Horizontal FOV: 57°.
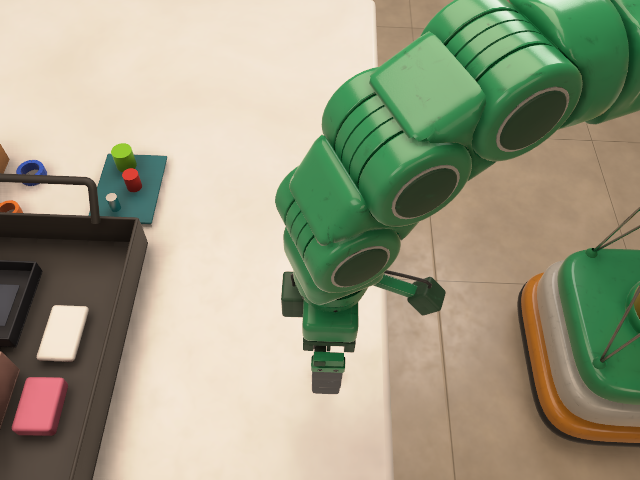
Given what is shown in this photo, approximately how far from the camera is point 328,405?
758 mm

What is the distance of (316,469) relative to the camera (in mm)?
713

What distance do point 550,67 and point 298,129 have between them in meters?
0.71

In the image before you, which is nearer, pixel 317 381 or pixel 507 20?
pixel 507 20

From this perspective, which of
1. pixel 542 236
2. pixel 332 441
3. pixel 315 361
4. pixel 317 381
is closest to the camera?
pixel 315 361

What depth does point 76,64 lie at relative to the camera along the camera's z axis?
1116 mm

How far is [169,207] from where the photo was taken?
0.93m

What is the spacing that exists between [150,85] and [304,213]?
76.7 cm

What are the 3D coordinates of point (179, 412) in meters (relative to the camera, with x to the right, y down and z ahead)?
(-0.178, 0.219, 0.748)

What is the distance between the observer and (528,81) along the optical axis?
0.35 metres

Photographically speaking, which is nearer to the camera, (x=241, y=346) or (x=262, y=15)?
(x=241, y=346)

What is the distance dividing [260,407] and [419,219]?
430mm

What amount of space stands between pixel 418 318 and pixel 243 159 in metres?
0.87

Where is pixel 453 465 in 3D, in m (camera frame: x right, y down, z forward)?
(0.327, 0.552, 1.444)

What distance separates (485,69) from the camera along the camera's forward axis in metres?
0.36

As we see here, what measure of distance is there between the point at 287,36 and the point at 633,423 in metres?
1.14

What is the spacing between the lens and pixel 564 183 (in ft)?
6.45

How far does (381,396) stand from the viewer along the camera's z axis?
76.6cm

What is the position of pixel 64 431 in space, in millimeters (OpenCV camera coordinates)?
(-315, 236, 726)

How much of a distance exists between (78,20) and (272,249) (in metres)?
0.69

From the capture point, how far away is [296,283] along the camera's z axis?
51.5 cm

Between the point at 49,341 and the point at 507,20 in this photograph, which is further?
the point at 49,341

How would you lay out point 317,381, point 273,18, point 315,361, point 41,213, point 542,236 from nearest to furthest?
1. point 315,361
2. point 317,381
3. point 41,213
4. point 273,18
5. point 542,236
